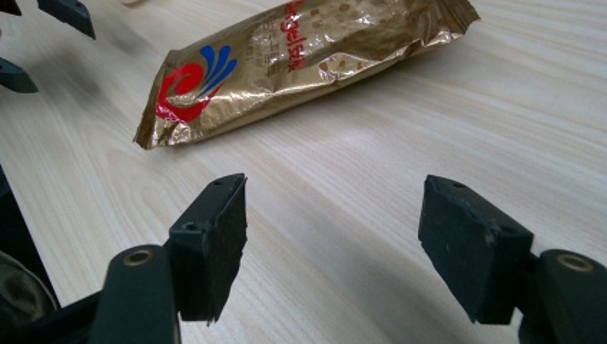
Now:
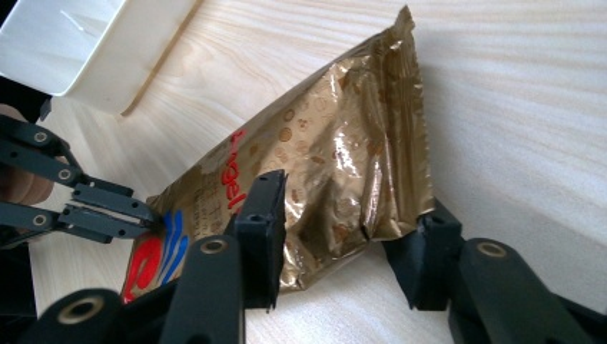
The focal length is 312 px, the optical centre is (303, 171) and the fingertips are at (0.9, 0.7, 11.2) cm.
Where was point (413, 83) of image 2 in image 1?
out of view
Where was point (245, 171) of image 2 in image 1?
[306, 24]
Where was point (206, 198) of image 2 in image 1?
[263, 38]
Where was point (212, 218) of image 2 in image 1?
[267, 50]
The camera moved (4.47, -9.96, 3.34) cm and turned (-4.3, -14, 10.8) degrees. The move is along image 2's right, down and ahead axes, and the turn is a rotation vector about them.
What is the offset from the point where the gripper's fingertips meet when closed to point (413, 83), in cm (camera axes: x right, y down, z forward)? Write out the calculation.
Same point in image 1: out of view, so can't triangulate
Depth ≈ 8.5 cm
Right of the camera = (x - centre x) × depth / focal length = (413 - 303) × 8.5 / 312 = 3.0 cm
Down from the camera = (y - centre y) × depth / focal length = (83 - 171) × 8.5 / 312 = -2.4 cm
From the fingertips = (right, down, depth) - fingertips = (3.0, -2.4, 8.5) - (0.9, 0.7, 11.2) = (2.1, -3.1, -2.7) cm
Between the fingers? no
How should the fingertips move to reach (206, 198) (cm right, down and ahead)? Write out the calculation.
Same point in image 1: (263, 38)
Lens distortion: small
Without the rotation = (263, 38) rotated by (4.3, 14, -10.8) degrees = (312, 14)
Shift in y = 14 - 198 = -184 px
Pixels from centre = 14 - 171 = -157 px
Depth = (focal length × move down - pixels from centre × move ahead) / shift = (312 × (-9.96) - (-157) × 3.34) / (-184) = (-3107.52 - (-524.38)) / (-184) = -2583.14 / (-184) = 14.0 cm
Right of the camera = (x - centre x) × depth / focal length = (206 - 303) × 14.0 / 312 = -4.4 cm
Down from the camera = (y - centre y) × depth / focal length = (198 - 171) × 14.0 / 312 = 1.2 cm
From the fingertips = (right, down, depth) - fingertips = (-4.4, 1.2, 14.0) - (0.9, 0.7, 11.2) = (-5.3, 0.5, 2.8) cm
Between the fingers? no
